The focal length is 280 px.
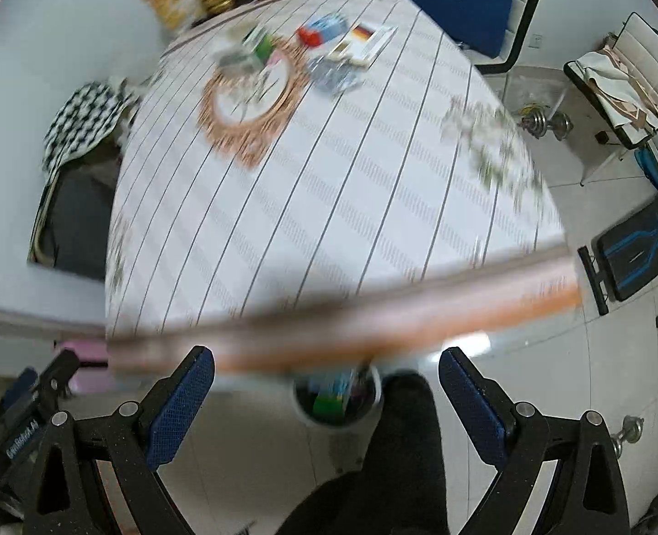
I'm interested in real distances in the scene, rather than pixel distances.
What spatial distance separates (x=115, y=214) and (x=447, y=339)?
555 millimetres

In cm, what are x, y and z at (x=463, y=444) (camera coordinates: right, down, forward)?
(47.9, 62.2, 76.7)

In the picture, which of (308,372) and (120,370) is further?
(120,370)

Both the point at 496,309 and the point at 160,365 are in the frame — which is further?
the point at 160,365

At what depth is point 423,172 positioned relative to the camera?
0.28 meters

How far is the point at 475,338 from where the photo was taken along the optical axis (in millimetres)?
238

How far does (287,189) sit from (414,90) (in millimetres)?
217

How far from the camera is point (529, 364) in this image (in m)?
0.78

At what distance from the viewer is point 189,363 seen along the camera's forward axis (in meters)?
0.09

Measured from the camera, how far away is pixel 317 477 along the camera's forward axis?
846 mm

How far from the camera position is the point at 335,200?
11.81 inches

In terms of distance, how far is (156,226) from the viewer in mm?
362

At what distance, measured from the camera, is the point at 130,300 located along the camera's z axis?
34.7 centimetres

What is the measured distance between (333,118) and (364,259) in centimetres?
19.1

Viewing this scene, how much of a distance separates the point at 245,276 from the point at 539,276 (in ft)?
1.05

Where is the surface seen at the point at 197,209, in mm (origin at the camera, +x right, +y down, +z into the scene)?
(-178, -78, 346)
